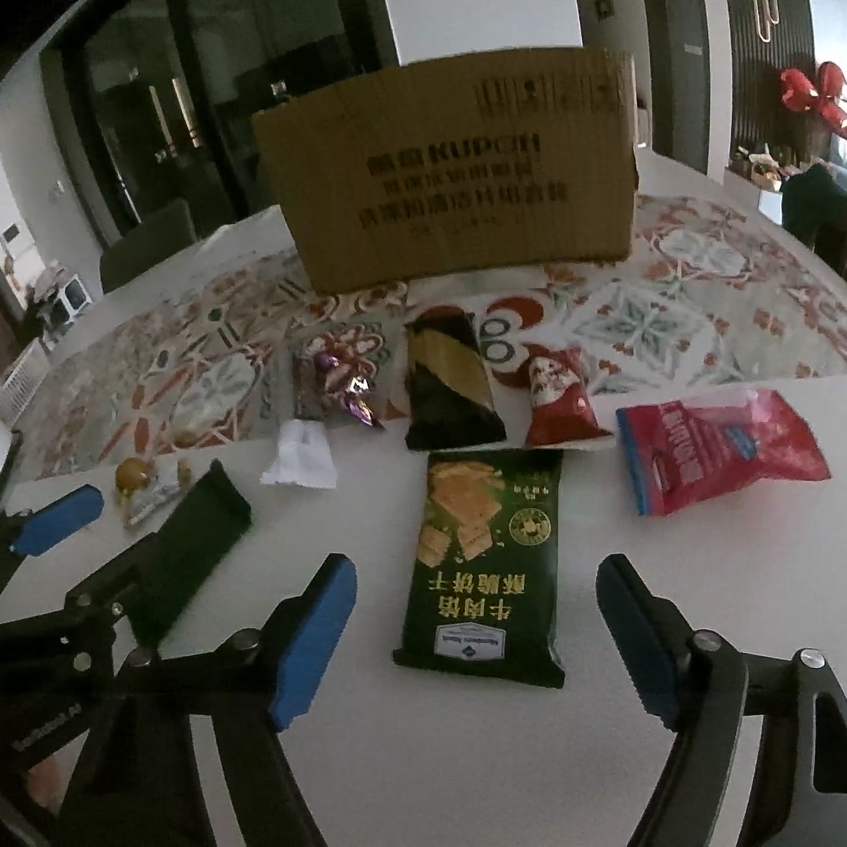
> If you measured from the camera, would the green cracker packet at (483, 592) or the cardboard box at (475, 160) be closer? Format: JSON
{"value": "green cracker packet"}
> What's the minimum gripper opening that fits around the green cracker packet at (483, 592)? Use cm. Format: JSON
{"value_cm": 4.5}
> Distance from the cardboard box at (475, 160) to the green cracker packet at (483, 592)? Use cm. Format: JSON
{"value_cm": 22.1}
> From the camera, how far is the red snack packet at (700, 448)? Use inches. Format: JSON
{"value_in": 5.0}
